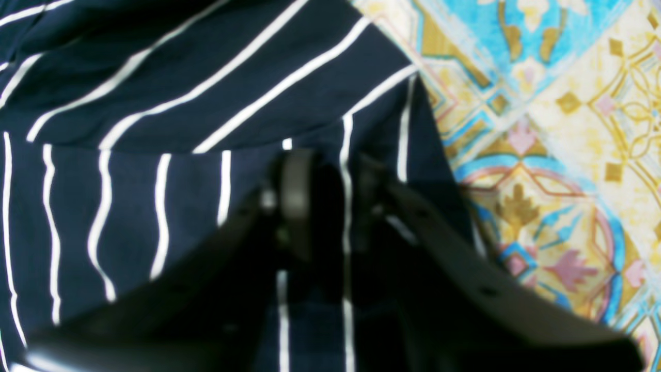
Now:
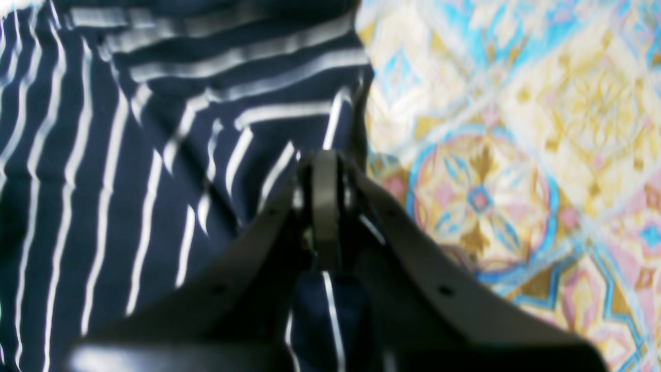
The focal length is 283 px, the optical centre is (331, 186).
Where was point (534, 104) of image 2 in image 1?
[586, 111]
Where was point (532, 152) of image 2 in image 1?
[588, 185]
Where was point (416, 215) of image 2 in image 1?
hidden
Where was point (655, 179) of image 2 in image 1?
out of view
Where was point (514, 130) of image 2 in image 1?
[558, 154]
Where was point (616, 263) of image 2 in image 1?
out of view
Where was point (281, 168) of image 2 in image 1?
hidden
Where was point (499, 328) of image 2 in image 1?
on the gripper
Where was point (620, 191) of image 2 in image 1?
out of view
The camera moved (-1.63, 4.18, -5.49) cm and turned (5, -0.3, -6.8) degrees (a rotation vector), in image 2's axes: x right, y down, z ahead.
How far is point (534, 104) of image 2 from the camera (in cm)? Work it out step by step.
Same point in image 1: (586, 111)
Lens distortion: small
With the camera's turn undone = (586, 111) rotated by (-5, 0.3, 6.8) degrees = (591, 167)
Parallax in y = 167 - 104 = 63 px
Pixels from centre = 167 - 186 = -19 px
Depth = (focal length * move down - pixels from centre * move ahead) / parallax = (283 * 4.18 - (-19) * (-5.49)) / 63 = (1182.94 - 104.31) / 63 = 1078.63 / 63 = 17.1 cm
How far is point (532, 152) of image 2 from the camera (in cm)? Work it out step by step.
Same point in image 1: (588, 185)
Lens distortion: small
With the camera's turn undone = (588, 185) rotated by (-5, 0.3, 6.8) degrees = (590, 241)
Parallax in y = 241 - 152 = 89 px
Pixels from centre = 241 - 186 = 55 px
Depth = (focal length * move down - pixels from centre * move ahead) / parallax = (283 * 4.18 - 55 * (-5.49)) / 89 = (1182.94 - (-301.95)) / 89 = 1484.89 / 89 = 16.7 cm
